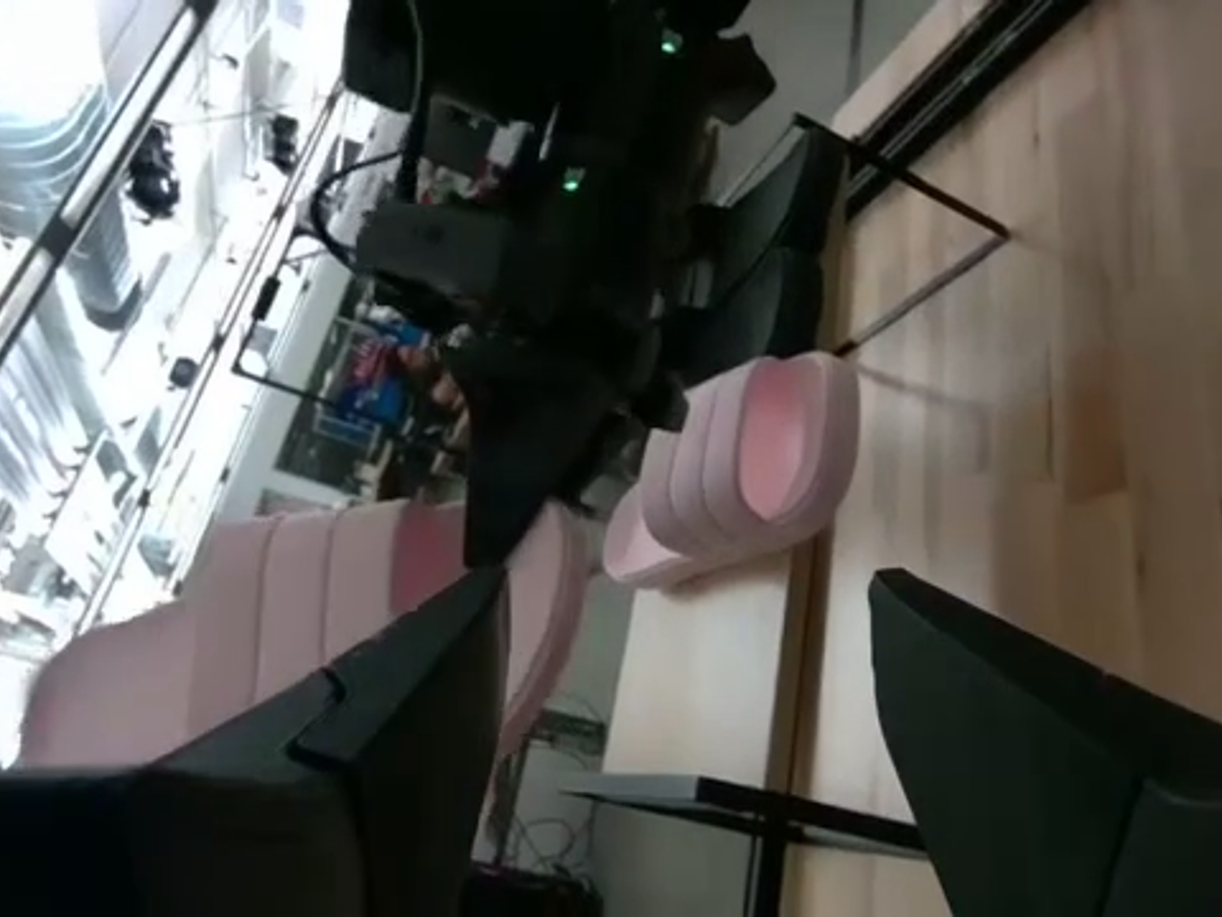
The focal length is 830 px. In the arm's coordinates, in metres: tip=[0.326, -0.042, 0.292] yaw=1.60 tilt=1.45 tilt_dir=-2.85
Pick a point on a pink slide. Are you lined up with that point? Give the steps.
Pink slide: at (737, 495)
Where the gripper would land if it went straight down: right of the picture
Error right in the picture ~ -0.132 m
Error up in the picture ~ 0.235 m
Picture right, in the arm's axes = (cos(yaw), sin(yaw)) = (cos(1.60), sin(1.60)) = (-0.029, 1.000)
Picture up, in the arm's axes = (-sin(yaw), cos(yaw)) = (-1.000, -0.029)
Move = error right * picture right + error up * picture up = -0.132 * (-0.029, 1.000) + 0.235 * (-1.000, -0.029) = (-0.231, -0.139) m
Goal = tip + move = (0.326, -0.042) + (-0.231, -0.139) = (0.095, -0.181) m
Length of the move = sqrt((-0.231)**2 + (-0.139)**2) = 0.270 m
Lined up (within 0.02 m)? 0.270 >= 0.02, so no
